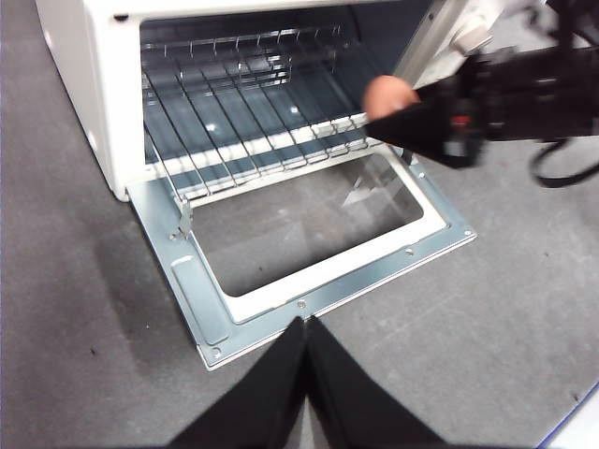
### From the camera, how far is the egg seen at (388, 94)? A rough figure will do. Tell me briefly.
Looks like 341 mm.

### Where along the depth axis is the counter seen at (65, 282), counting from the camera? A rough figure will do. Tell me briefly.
Somewhere near 335 mm.

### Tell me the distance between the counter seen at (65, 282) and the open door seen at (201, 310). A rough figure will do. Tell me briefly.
Looks like 113 mm.

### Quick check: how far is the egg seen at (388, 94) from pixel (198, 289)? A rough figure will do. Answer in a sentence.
I get 215 mm.

